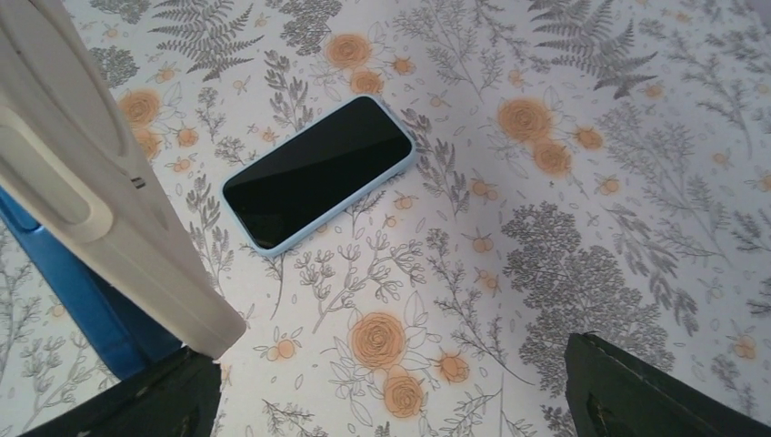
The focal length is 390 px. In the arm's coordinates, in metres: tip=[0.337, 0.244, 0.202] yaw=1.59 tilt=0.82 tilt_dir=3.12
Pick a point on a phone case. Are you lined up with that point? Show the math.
Phone case: pixel (268, 252)
Where the gripper would land, going straight down: (387, 371)
Error right in the picture ≈ -0.087 m
Error up in the picture ≈ 0.082 m
Picture right, in the arm's axes = (cos(yaw), sin(yaw)) = (cos(1.59), sin(1.59)) = (-0.019, 1.000)
Picture up, in the arm's axes = (-sin(yaw), cos(yaw)) = (-1.000, -0.019)
Move = error right × picture right + error up × picture up = -0.087 × (-0.019, 1.000) + 0.082 × (-1.000, -0.019) = (-0.080, -0.089) m
New position = tip + move = (0.337, 0.244) + (-0.080, -0.089) = (0.257, 0.155) m
Distance to move = √((-0.080)² + (-0.089)²) = 0.120 m
Lined up (within 0.02 m)? 0.120 ≥ 0.02, so no
